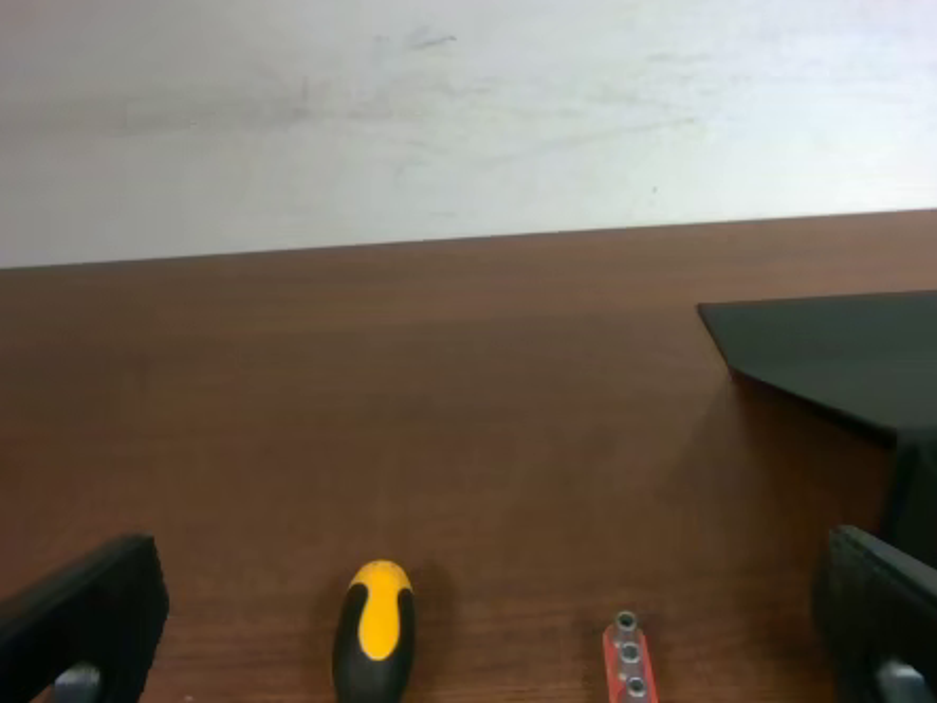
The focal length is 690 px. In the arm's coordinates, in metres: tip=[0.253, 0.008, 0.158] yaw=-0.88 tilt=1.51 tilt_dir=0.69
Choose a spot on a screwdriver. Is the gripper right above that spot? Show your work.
Screwdriver: at (375, 632)
Going straight down, the gripper lands: below the image
Error right in the image ≈ -0.049 m
Error up in the image ≈ 0.093 m
Image right, in the arm's axes = (cos(yaw), sin(yaw)) = (cos(-0.88), sin(-0.88)) = (0.637, -0.771)
Image up, in the arm's axes = (-sin(yaw), cos(yaw)) = (0.771, 0.637)
Move = error right × image right + error up × image up = -0.049 × (0.637, -0.771) + 0.093 × (0.771, 0.637) = (0.040, 0.097) m
New position = tip + move = (0.253, 0.008) + (0.040, 0.097) = (0.293, 0.105) m
Distance to move = √(0.040² + 0.097²) = 0.105 m
Lined up (within 0.02 m)? 0.105 ≥ 0.02, so no
